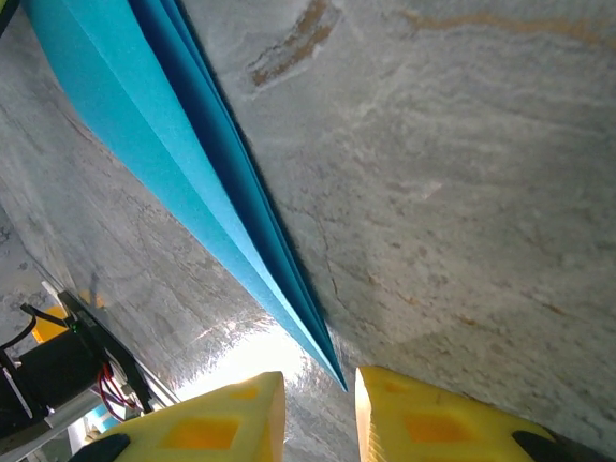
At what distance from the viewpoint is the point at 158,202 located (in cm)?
14.0

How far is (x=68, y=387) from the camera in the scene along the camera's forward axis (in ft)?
1.293

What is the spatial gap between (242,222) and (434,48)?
0.201 ft

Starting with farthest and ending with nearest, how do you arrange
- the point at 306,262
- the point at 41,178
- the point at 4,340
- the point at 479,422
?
1. the point at 4,340
2. the point at 41,178
3. the point at 306,262
4. the point at 479,422

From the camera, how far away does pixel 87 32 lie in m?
0.115

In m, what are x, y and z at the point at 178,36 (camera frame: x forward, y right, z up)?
(0.085, -0.026, 0.039)

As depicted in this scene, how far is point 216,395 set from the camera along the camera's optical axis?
0.078 meters

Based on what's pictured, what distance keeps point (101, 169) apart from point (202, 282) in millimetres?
69

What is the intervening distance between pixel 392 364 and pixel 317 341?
1.9 centimetres

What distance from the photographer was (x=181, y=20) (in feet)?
0.271

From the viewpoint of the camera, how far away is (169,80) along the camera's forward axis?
0.094 m

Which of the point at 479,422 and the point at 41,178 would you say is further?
the point at 41,178

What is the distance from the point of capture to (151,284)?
7.67 inches

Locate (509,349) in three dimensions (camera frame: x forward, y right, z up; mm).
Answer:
(62, 30, -18)

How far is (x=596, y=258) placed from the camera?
1.84 inches

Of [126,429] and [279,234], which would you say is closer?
[126,429]

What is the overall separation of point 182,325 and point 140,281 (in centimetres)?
3.7

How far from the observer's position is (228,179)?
0.314 feet

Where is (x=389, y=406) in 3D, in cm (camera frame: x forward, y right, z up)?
(7.2, 1.4, -3.0)

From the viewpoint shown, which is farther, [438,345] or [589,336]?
[438,345]

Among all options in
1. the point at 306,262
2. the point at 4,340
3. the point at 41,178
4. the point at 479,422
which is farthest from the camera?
the point at 4,340

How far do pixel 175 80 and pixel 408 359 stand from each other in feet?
0.252
